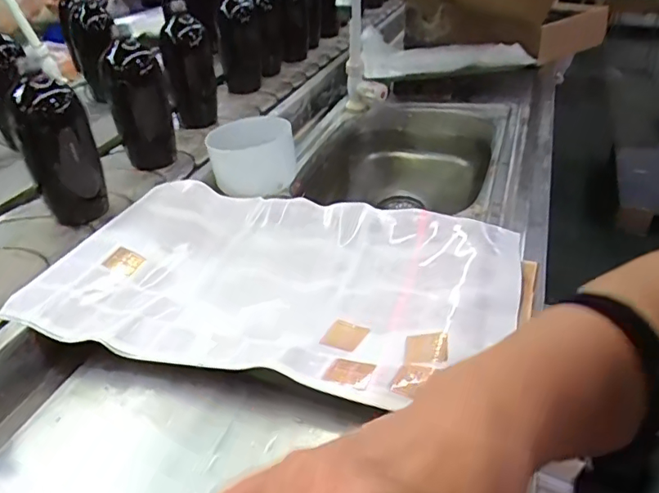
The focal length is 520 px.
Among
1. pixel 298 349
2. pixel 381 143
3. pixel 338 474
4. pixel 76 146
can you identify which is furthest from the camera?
pixel 381 143

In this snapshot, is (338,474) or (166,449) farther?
(166,449)

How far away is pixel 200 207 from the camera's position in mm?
701

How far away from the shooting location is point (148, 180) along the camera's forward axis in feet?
2.643

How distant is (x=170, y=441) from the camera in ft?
1.370

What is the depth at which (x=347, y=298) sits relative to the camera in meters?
0.539

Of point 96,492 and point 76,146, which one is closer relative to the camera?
point 96,492

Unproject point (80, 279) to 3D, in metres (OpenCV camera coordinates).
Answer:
(-0.273, 0.036, 0.568)

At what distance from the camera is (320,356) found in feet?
1.532

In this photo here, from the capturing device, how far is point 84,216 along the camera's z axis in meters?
0.691

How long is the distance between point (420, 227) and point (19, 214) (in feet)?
1.759

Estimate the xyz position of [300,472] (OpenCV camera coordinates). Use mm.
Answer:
(-10, 75, 171)

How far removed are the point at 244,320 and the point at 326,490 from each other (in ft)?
1.193

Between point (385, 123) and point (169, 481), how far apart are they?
2.857 ft

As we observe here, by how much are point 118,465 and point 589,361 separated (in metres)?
0.354

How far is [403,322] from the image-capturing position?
1.613 ft

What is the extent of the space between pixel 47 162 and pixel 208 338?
342 millimetres

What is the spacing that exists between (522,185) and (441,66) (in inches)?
23.87

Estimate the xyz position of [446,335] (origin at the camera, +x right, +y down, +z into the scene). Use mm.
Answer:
(105, 80, 464)

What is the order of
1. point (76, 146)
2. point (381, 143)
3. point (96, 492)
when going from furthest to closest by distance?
point (381, 143) → point (76, 146) → point (96, 492)

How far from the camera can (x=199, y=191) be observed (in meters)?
0.730

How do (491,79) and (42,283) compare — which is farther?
(491,79)

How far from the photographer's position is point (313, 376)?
434 millimetres
